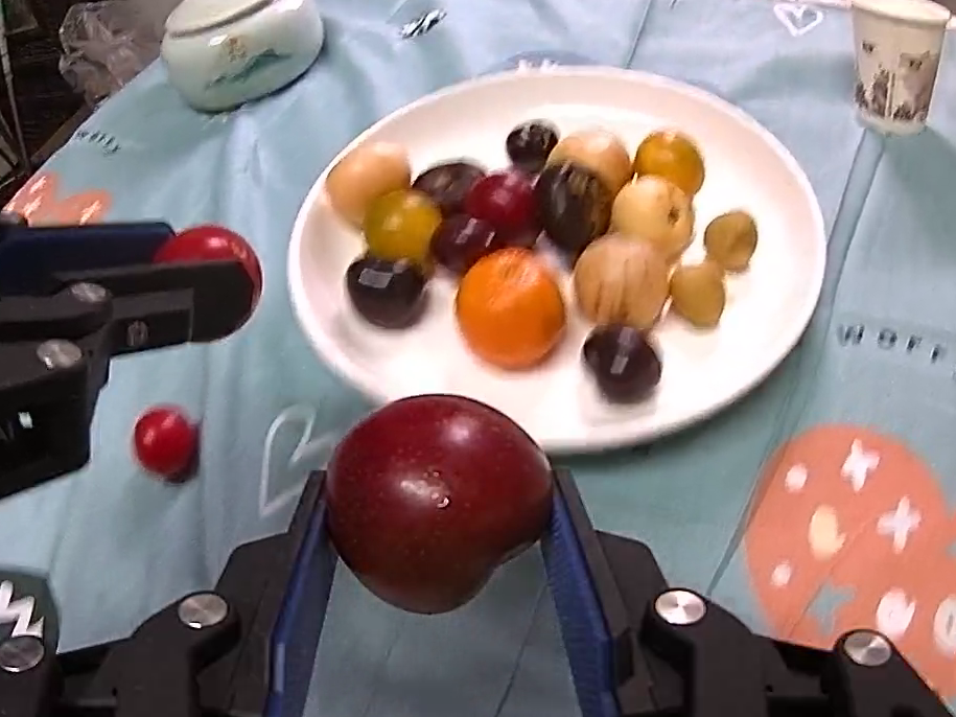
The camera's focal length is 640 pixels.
Turn this photo 90° to the right: does the orange at (513, 315) end up below or above the pale ceramic jar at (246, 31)? Return JSON.
=> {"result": "below"}
Cutting away the image from the bottom up, is the orange at (513, 315) gone before the paper cup? Return JSON.
=> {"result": "yes"}
With a depth crop keeping only points closer than some threshold, which of the pale ceramic jar or the paper cup could be kept while the other is removed? Return JSON.
=> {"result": "the paper cup"}
Reading the image from left to right, which do you come to first, the orange at (513, 315) or the paper cup? Return JSON.
=> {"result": "the orange"}
To tow the pale ceramic jar further from the centre of the photo, which side of it should the rope be tied to, right or left? Return JSON.
=> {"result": "left"}
Where would you grab the paper cup, its left or right side, to pull it in toward the middle of the image? Return JSON.
=> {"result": "left"}
